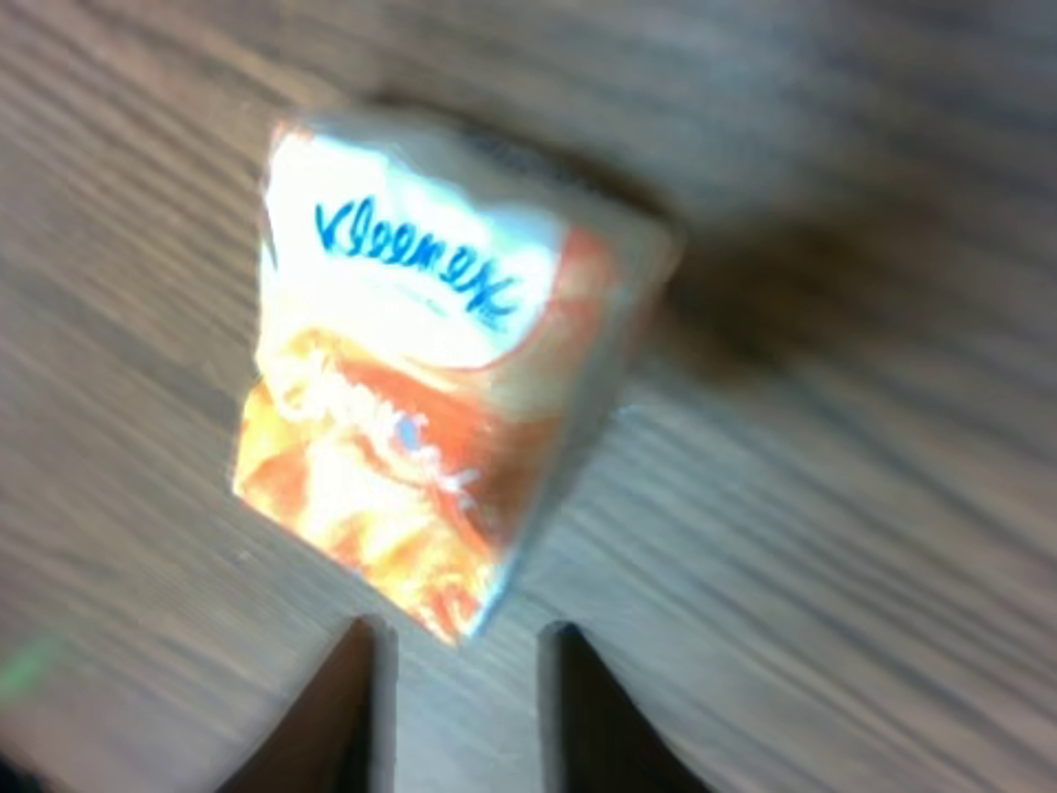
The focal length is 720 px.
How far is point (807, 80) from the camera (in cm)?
8.7
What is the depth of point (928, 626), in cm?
11.2
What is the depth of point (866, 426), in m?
0.102
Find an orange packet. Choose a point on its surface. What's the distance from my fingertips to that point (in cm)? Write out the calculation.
Where the fingertips would meet: at (483, 655), depth: about 9.5 cm
Orange packet: at (463, 276), depth: about 8.5 cm
Forward = object depth - fingertip depth = 8.5 - 9.5 = -1.0 cm
Right of the fingertips: about -0.2 cm
Down from the fingertips: about -4.9 cm
Straight-line distance = sqrt(forward^2 + right^2 + down^2) = sqrt((-1.0)^2 + (-0.2)^2 + (-4.9)^2) = 5.0 cm
